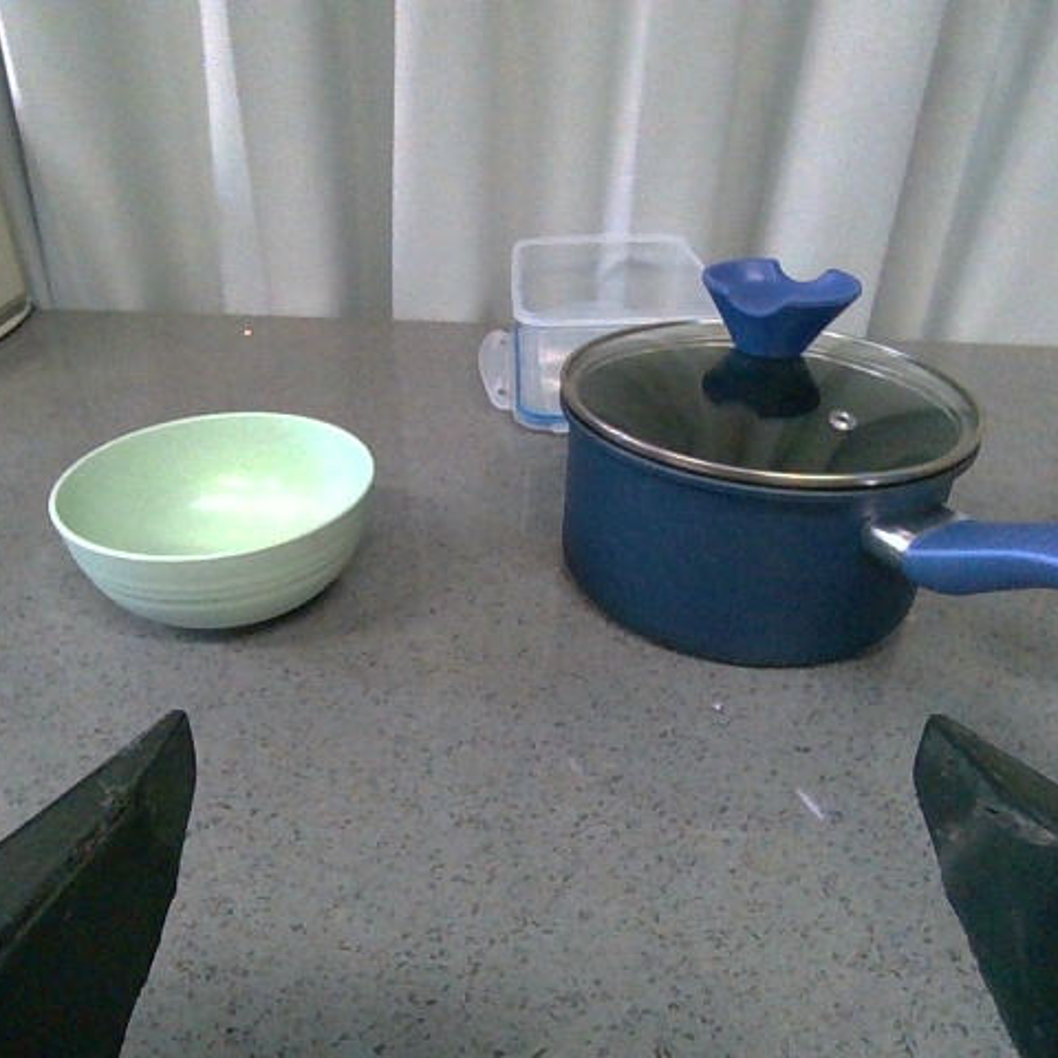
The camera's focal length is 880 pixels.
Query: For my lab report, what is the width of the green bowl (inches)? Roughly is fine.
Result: Around 5 inches across.
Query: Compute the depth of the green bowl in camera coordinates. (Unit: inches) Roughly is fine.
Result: Somewhere near 16 inches.
